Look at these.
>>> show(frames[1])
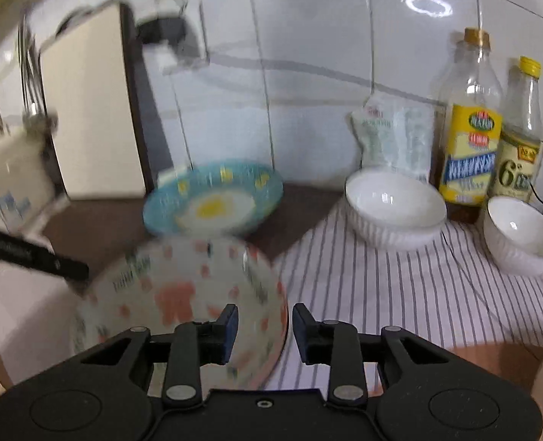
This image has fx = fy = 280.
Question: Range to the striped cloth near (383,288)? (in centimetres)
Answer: 26.5

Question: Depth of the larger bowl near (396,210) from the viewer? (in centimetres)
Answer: 32.6

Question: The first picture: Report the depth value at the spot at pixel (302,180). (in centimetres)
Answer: 45.2

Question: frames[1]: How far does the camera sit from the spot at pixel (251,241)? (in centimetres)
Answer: 34.5

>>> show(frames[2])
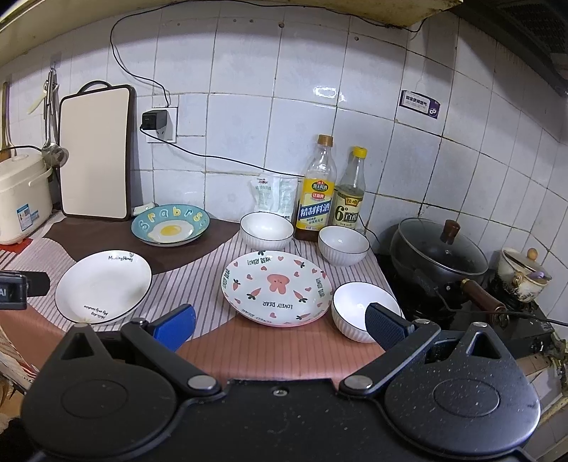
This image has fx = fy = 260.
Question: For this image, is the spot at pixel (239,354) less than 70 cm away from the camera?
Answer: yes

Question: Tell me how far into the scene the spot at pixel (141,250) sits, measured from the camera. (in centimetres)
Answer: 53.5

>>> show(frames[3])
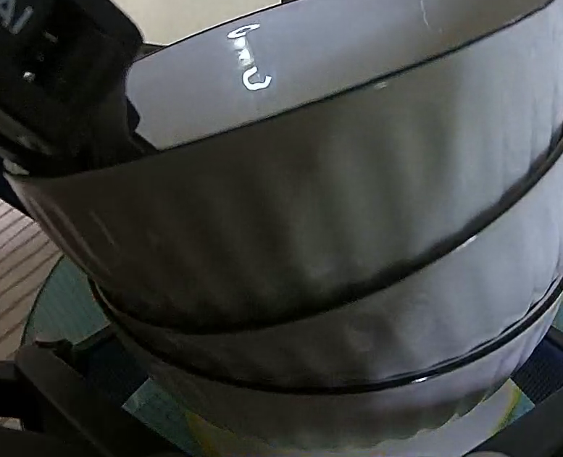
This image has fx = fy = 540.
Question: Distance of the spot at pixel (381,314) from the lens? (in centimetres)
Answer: 7.1

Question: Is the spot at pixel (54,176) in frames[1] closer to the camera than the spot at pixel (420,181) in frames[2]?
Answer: yes

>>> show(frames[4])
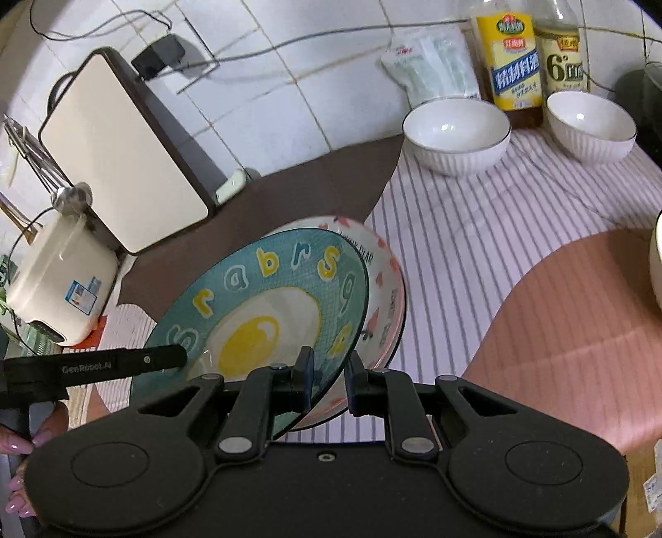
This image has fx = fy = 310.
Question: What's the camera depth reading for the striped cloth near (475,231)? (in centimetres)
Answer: 26.7

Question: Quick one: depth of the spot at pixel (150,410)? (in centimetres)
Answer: 6.9

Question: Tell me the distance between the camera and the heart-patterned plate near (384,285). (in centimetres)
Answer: 23.0

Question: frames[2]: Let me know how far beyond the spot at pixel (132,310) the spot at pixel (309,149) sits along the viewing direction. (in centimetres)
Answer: 25.2

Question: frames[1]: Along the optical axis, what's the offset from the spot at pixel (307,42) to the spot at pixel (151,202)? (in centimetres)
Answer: 7.3

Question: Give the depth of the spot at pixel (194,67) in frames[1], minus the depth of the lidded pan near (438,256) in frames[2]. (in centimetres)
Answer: -10.8

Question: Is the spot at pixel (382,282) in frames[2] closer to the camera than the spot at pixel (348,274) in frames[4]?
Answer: no

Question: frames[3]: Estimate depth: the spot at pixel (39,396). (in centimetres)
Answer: 7.8

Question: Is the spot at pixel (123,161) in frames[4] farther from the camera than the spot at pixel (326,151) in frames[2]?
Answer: no

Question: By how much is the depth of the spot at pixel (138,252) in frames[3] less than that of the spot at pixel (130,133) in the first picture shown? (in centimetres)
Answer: 34.5

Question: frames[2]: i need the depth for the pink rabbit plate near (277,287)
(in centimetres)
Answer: 49.6

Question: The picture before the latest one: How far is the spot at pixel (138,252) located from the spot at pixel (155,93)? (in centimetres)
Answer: 8.2

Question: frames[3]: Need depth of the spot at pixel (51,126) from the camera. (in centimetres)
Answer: 6.6

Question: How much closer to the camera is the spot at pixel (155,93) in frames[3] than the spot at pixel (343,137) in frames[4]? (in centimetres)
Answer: 29.1

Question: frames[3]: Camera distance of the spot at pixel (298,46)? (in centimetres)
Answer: 14.6

